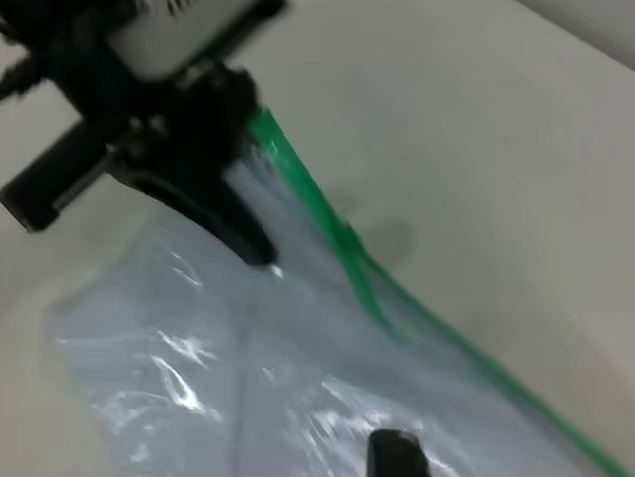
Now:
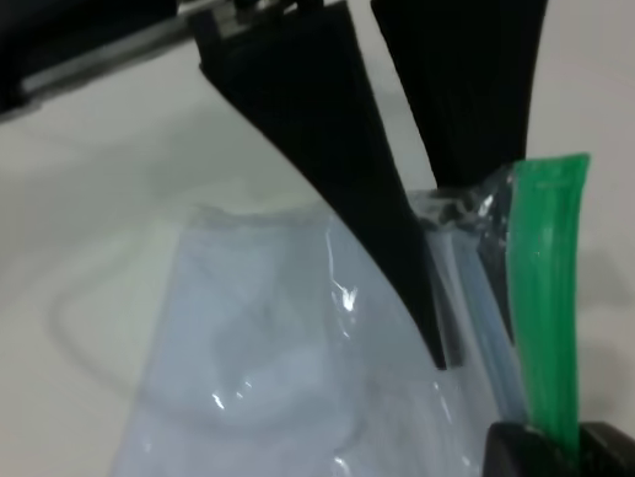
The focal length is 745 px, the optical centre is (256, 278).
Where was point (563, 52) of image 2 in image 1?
[342, 136]
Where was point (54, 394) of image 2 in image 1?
[41, 438]
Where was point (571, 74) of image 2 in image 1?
[349, 151]
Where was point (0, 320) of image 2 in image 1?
out of view
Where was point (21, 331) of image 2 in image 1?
[7, 400]
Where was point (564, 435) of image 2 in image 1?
on the gripper
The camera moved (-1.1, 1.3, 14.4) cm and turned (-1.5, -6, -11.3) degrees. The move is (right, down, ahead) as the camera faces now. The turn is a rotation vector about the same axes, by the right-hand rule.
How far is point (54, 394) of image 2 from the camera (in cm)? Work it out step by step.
In image 1: (41, 438)
Lens distortion: small
With the camera's turn undone = (41, 438) rotated by (1.5, 6, 11.3) degrees = (99, 378)
Shift in x = 99 - 54 = 45 px
Pixels from centre = 99 - 256 = -157 px
Depth = (focal length * move right - pixels from centre * move ahead) / shift = (745 * (-1.1) - (-157) * 14.4) / 45 = (-819.5 - (-2260.8)) / 45 = 1441.3 / 45 = 32.0 cm
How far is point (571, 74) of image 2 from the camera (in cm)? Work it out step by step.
In image 1: (349, 151)
Lens distortion: small
With the camera's turn undone = (349, 151) rotated by (1.5, 6, 11.3) degrees = (456, 157)
Shift in x = 456 - 571 = -115 px
Pixels from centre = 456 - 256 = 200 px
Depth = (focal length * move right - pixels from centre * move ahead) / shift = (745 * (-1.1) - 200 * 14.4) / (-115) = (-819.5 - 2880) / (-115) = -3699.5 / (-115) = 32.2 cm
